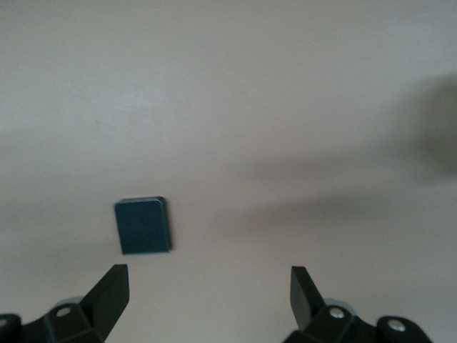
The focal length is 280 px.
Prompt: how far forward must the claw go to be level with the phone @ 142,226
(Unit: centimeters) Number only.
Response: 23.4

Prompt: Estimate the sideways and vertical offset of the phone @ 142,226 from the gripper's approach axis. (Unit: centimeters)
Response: 11.5 to the left, then 4.5 down

